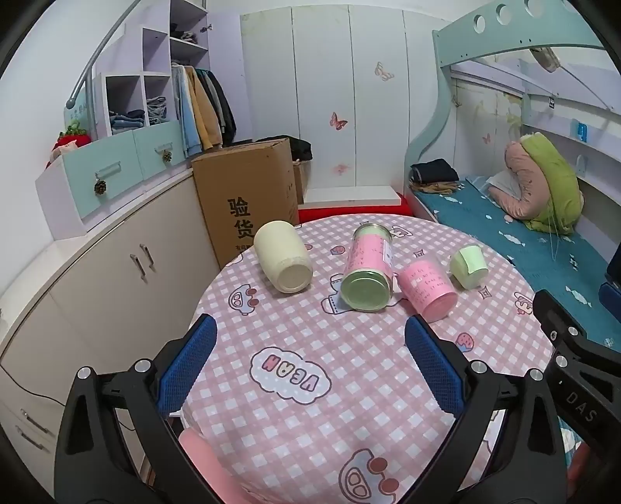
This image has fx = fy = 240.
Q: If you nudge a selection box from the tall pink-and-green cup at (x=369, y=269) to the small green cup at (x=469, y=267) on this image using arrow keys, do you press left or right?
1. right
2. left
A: 1.
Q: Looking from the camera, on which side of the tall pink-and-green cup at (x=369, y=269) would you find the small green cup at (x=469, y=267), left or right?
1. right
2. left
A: 1.
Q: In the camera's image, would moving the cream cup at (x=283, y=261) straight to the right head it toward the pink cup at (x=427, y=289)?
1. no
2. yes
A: 2.
